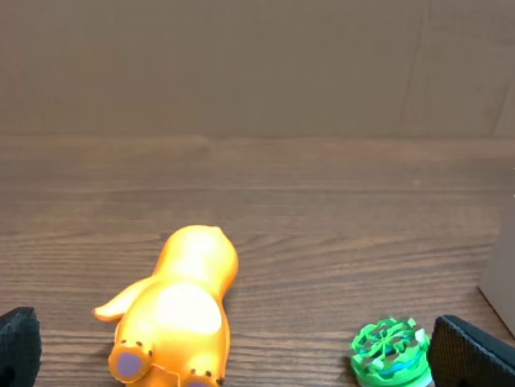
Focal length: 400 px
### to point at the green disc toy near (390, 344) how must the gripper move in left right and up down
Shift 0.095 meters to the right and 0.124 meters down.

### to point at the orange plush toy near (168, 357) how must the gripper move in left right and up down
Shift 0.036 meters to the left and 0.100 meters down.

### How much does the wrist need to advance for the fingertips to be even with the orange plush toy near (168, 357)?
Looks like 0.078 meters.

